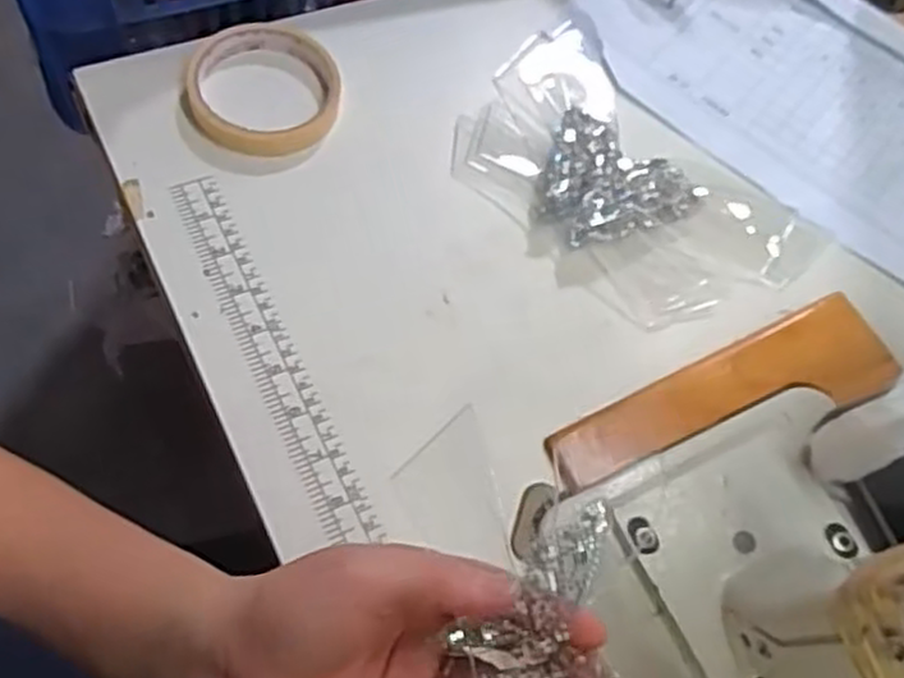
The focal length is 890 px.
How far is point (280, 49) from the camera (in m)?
0.52
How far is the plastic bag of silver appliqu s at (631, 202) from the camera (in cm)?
52.6
